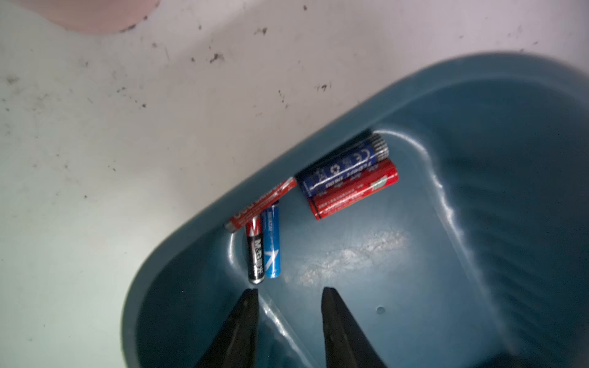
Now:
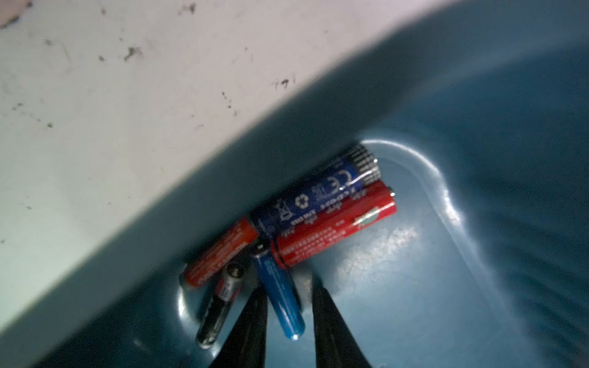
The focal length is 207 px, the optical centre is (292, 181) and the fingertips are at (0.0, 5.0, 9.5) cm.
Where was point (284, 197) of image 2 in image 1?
[322, 166]
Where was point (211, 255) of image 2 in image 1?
[259, 203]
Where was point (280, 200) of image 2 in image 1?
[319, 168]
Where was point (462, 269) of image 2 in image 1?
[440, 229]
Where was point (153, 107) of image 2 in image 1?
[226, 97]
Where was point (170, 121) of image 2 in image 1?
[238, 108]
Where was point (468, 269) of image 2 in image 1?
[444, 229]
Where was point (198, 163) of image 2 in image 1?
[254, 141]
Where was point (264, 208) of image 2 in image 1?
[308, 174]
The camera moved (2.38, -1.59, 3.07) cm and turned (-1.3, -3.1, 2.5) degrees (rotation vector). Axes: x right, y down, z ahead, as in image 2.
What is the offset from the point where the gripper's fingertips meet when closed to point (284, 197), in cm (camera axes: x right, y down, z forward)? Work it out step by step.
Match in image 1: (322, 166)
Lens distortion: small
Corrected for the turn = (322, 166) rotated by (1.3, 3.1, -2.5) degrees = (333, 160)
Disparity in x = 333 - 284 = 49 px
Pixels from centre = 333 - 292 = 41 px
Depth = (focal length * move right - pixels from centre * move ahead) / disparity = (207 * 2.38 - 41 * 3.07) / 49 = (492.66 - 125.87) / 49 = 366.79 / 49 = 7.5 cm
Right of the camera = (x - centre x) * depth / focal length = (284 - 292) * 7.5 / 207 = -0.3 cm
Down from the camera = (y - centre y) * depth / focal length = (197 - 181) * 7.5 / 207 = 0.6 cm
From the fingertips = (right, down, depth) - fingertips = (-0.3, 0.6, 7.5) - (0.0, 5.0, 9.5) = (-0.3, -4.4, -2.0) cm
If I closed now, would that point be between the fingertips? no
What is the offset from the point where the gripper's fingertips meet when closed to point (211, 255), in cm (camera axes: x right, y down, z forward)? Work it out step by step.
Match in image 1: (259, 203)
Lens distortion: small
Corrected for the turn = (259, 203) rotated by (1.3, 3.1, -2.5) degrees = (271, 199)
Disparity in x = 271 - 211 = 60 px
Pixels from centre = 271 - 292 = -21 px
Depth = (focal length * move right - pixels from centre * move ahead) / disparity = (207 * 2.38 - (-21) * 3.07) / 60 = (492.66 - (-64.47)) / 60 = 557.13 / 60 = 9.3 cm
Right of the camera ~ -3.6 cm
Down from the camera ~ 3.1 cm
From the fingertips = (right, down, depth) - fingertips = (-3.6, 3.1, 9.3) - (0.0, 5.0, 9.5) = (-3.6, -1.9, -0.2) cm
If I closed now, would that point be between the fingertips? no
